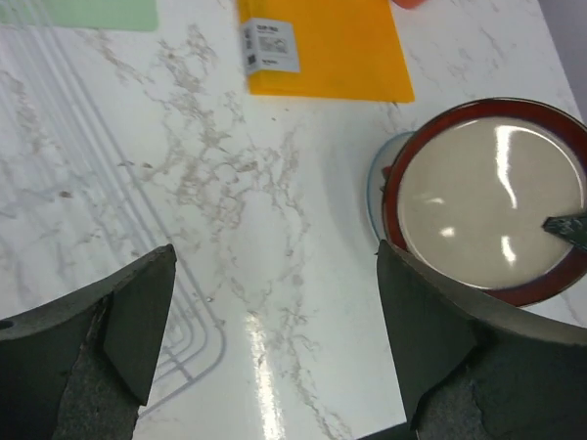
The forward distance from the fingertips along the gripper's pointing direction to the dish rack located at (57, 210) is 0.14 meters.
